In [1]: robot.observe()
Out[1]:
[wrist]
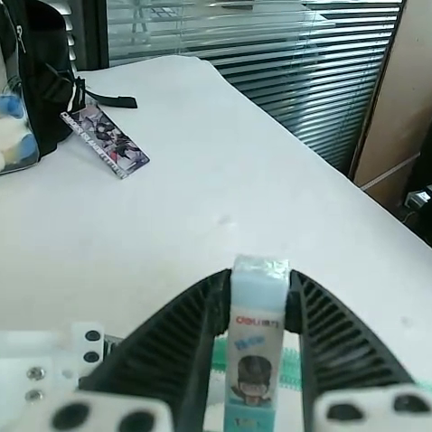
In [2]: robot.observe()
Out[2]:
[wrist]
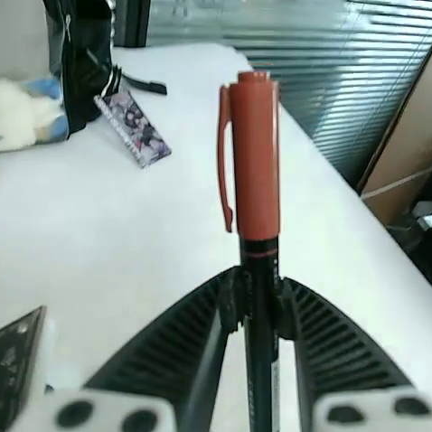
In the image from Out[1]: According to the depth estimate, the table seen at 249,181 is 21.8 in from the camera.
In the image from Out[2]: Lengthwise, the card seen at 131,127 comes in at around 3.9 in.
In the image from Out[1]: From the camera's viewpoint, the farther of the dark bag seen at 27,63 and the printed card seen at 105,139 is the printed card.
